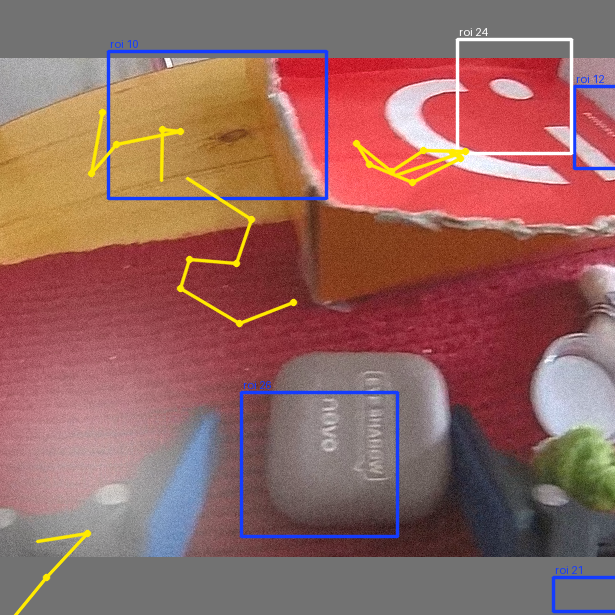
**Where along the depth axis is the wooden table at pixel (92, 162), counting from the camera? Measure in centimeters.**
Somewhere near 23.4 cm.

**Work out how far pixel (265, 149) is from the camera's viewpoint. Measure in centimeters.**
It's 22.0 cm away.

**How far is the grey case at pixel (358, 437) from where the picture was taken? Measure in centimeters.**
The grey case at pixel (358, 437) sits about 10.0 cm away.

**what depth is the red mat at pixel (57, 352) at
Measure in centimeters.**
It's about 14.6 cm away.

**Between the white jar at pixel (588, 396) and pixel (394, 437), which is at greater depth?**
The white jar at pixel (588, 396), it's more distant.

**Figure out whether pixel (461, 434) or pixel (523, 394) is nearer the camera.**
Pixel (461, 434) is closest.

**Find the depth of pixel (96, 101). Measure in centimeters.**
I'd say 29.9 cm.

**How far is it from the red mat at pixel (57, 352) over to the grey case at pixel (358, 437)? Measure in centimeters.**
It comes to 12.2 cm.

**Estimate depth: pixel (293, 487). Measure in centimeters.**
About 9.5 cm.

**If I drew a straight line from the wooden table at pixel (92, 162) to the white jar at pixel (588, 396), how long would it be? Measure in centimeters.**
About 29.3 cm, straight-line.

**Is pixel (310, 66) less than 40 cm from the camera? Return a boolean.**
True

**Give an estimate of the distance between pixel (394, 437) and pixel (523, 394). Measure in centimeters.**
I get 6.0 cm.

